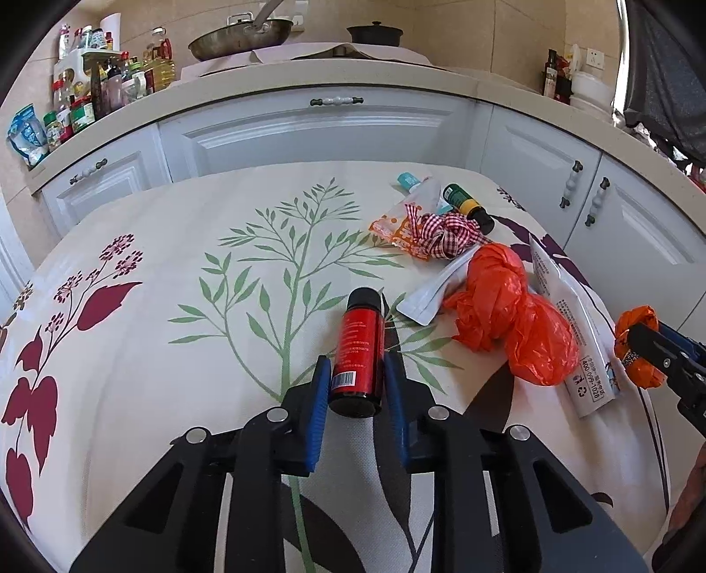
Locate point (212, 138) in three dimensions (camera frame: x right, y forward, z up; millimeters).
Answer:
(-306, 445, 336)

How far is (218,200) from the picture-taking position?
28.0 centimetres

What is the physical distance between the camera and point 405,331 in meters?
0.156

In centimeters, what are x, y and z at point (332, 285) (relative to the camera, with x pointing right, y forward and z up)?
(-1.6, 18.1, 0.7)

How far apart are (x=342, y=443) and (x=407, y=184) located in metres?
0.269

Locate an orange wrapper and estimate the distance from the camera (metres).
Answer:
(397, 229), 0.205 metres

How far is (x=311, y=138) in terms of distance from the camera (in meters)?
0.529

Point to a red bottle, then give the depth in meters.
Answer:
(360, 326), 0.129 meters

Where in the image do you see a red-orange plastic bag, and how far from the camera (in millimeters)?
(512, 318), 121 millimeters

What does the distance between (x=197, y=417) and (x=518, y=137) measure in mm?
779

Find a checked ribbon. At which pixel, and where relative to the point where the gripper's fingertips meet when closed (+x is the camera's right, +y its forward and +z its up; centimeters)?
[446,234], offset (6.5, 5.4, 7.9)

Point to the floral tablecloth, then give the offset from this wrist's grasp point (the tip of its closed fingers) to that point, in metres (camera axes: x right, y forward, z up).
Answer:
(177, 247), offset (-0.171, 0.084, 0.081)

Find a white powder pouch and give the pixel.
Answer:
(569,318)

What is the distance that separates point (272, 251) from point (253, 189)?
14.5cm

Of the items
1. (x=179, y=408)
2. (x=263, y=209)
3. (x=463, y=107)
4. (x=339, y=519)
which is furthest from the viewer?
(x=463, y=107)

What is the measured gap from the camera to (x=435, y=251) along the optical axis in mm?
191

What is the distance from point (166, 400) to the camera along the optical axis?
115mm

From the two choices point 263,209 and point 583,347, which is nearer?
point 583,347

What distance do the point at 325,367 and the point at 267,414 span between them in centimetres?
3.6

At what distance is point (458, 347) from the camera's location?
148mm

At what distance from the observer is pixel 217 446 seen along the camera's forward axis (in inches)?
2.65

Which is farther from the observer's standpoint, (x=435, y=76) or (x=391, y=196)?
(x=435, y=76)

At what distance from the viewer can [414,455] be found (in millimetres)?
66
